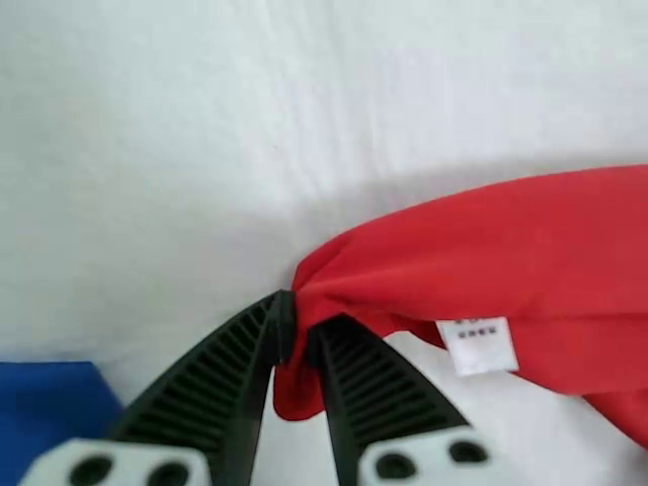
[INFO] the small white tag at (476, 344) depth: 0.130 m
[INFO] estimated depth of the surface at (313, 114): 0.130 m
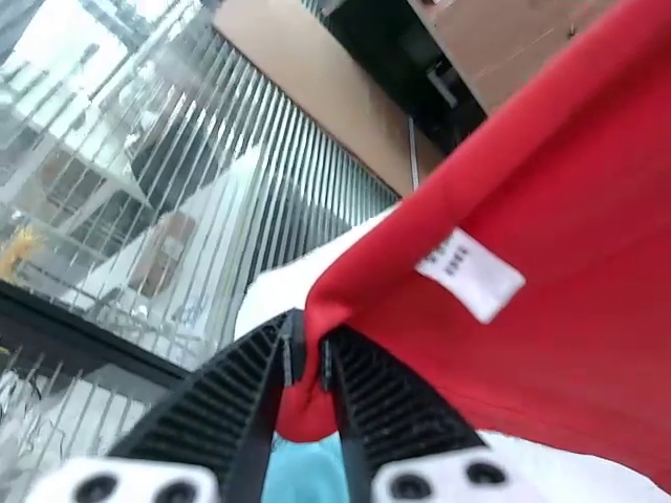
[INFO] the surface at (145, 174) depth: 0.901 m
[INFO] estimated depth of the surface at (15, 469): 0.503 m
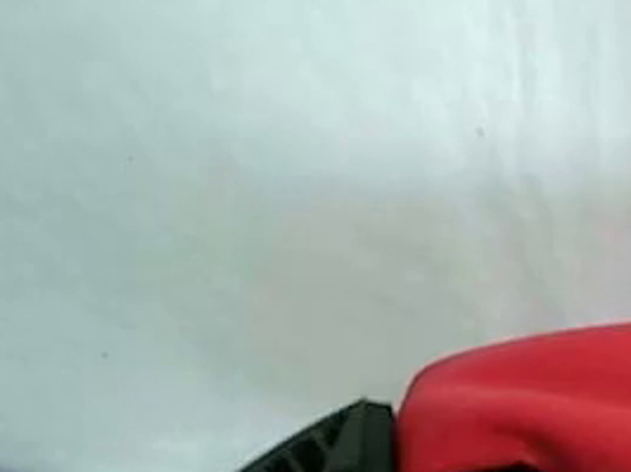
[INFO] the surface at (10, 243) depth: 0.194 m
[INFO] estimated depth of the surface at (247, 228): 0.182 m
